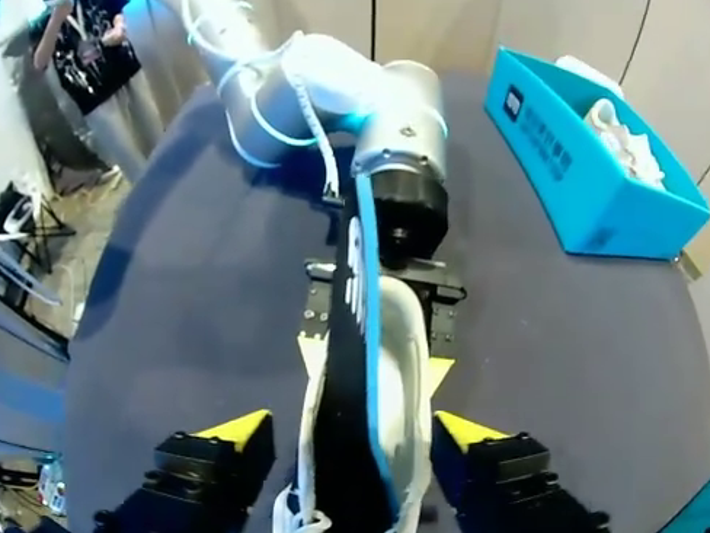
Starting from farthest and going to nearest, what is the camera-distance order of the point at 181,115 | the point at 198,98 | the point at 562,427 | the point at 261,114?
1. the point at 198,98
2. the point at 181,115
3. the point at 261,114
4. the point at 562,427

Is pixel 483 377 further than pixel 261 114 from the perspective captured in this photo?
No

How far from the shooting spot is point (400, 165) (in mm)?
250

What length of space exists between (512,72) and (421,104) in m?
0.27

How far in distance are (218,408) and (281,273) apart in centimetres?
15.0

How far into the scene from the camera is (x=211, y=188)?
15.42 inches

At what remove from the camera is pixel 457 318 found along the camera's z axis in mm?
284

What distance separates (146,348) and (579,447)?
467 millimetres

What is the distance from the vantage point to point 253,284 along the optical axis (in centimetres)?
30.6

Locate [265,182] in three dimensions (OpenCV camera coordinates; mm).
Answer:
(-119, -115, 391)

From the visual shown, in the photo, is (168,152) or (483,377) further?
(168,152)

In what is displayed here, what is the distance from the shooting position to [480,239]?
33.7 cm

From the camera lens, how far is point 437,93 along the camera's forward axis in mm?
314

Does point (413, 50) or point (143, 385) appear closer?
point (143, 385)

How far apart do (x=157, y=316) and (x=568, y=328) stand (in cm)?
45.7

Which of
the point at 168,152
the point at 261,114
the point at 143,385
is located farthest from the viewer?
the point at 168,152

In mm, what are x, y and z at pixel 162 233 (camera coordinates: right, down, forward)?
(-256, -51, 351)

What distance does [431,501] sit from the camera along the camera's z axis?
19.3 centimetres

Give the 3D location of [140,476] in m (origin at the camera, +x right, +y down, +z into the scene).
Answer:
(-0.215, 0.199, 0.191)

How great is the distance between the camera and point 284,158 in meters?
0.35

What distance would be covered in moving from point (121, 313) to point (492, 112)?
0.67m

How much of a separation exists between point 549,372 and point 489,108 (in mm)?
481

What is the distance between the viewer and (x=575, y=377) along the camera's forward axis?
0.24m
